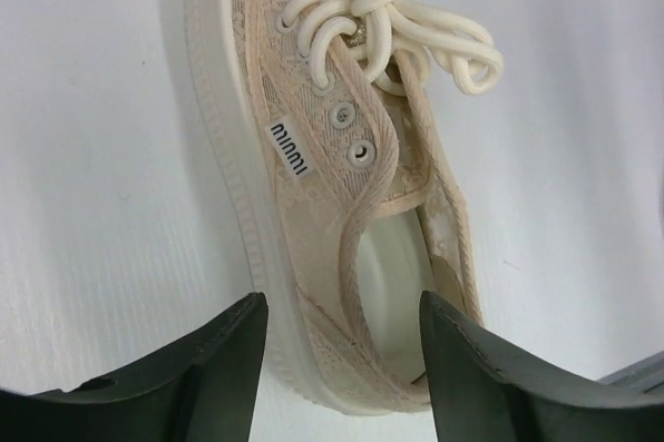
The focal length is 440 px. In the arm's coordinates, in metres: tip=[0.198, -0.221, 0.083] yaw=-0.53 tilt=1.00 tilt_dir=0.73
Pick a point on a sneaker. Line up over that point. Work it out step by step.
Sneaker: at (309, 75)
Going straight down, the gripper lands at: (341, 303)
Error right in the picture ≈ -0.011 m
Error up in the picture ≈ 0.078 m
Picture right, in the arm's axes = (cos(yaw), sin(yaw)) = (cos(-0.53), sin(-0.53)) = (0.863, -0.506)
Picture up, in the arm's axes = (-sin(yaw), cos(yaw)) = (0.506, 0.863)
Move = error right × picture right + error up × picture up = -0.011 × (0.863, -0.506) + 0.078 × (0.506, 0.863) = (0.030, 0.073) m
Target = tip + move = (0.198, -0.221) + (0.030, 0.073) = (0.228, -0.148) m
Length of the move = √(0.030² + 0.073²) = 0.079 m
Lined up before moving (within 0.02 m)? 0.079 ≥ 0.02, so no
